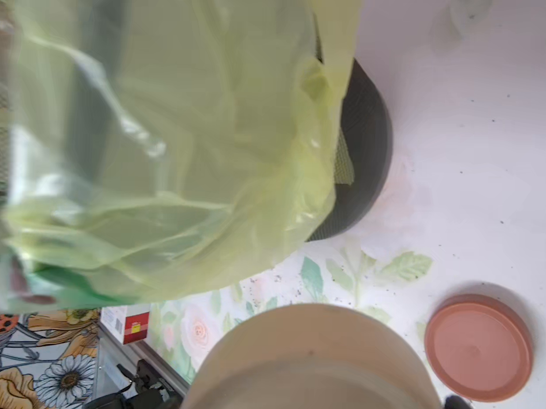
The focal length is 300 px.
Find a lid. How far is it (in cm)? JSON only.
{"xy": [479, 349], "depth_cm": 25.5}
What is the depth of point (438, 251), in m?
0.286
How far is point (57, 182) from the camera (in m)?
0.083
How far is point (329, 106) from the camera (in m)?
0.131
